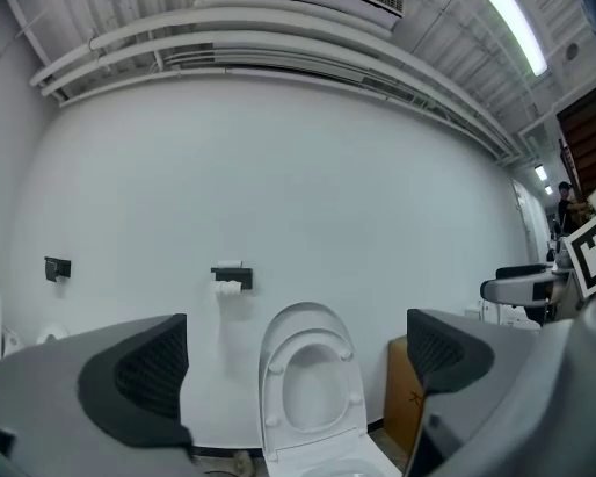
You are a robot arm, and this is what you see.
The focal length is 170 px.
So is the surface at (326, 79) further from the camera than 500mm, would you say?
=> Yes
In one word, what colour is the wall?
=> White
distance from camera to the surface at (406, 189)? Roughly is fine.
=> 1108mm
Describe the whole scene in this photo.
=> A wide, curved view shows a white toilet with its lid up in front of a plain white wall, with a toilet roll on a dark holder beside it. Large grey and black gripper parts fill the lower left and right, and a brown cardboard box stands by the wall. White pipes run below the ceiling, and a person in dark clothing is visible at the far right.
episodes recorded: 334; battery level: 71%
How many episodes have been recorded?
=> 334 episodes have been recorded.
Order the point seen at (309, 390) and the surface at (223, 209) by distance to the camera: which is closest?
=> The point seen at (309, 390)
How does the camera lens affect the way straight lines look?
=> The wide-angle lens makes straight lines, such as the pipes, look strongly curved.
